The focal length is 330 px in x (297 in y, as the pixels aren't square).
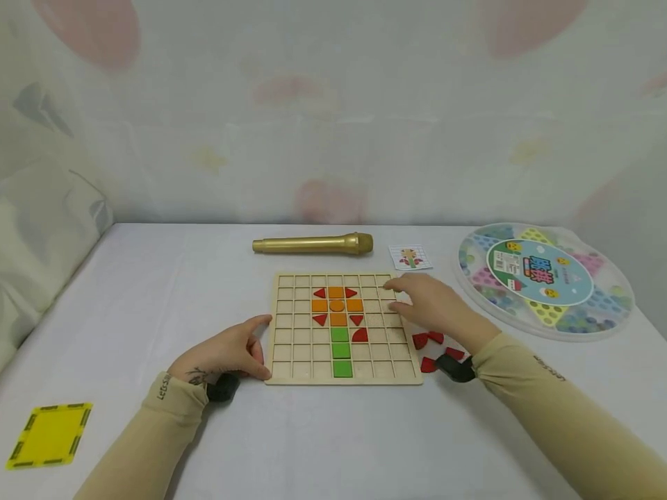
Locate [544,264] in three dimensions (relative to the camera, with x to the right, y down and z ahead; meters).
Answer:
(0.387, 0.030, 0.639)

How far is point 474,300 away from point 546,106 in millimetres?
381

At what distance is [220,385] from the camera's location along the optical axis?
0.435 m

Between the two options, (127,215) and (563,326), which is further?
(127,215)

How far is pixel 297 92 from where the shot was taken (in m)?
0.541

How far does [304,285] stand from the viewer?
0.591 metres

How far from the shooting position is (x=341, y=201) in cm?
70.3

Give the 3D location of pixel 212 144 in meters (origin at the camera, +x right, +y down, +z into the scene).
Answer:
(-0.227, -0.220, 0.592)

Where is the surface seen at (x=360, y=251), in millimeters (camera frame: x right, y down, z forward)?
(52, 3, 644)

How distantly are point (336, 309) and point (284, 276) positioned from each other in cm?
12.5

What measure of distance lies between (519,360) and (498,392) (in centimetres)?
4.4

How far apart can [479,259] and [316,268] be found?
1.018 feet

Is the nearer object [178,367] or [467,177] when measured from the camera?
[178,367]

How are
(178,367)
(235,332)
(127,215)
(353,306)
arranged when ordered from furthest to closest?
(127,215)
(353,306)
(235,332)
(178,367)

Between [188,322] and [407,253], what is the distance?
43.5cm

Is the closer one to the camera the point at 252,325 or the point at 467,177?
the point at 252,325

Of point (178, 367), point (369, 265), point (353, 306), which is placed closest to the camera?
point (178, 367)

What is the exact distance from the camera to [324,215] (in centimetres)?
73.2

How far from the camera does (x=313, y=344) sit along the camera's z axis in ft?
1.661

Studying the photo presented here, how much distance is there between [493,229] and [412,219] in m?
0.165

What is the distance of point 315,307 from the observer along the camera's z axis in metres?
0.557

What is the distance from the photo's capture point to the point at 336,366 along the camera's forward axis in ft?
1.582

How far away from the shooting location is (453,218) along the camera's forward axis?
0.759 metres
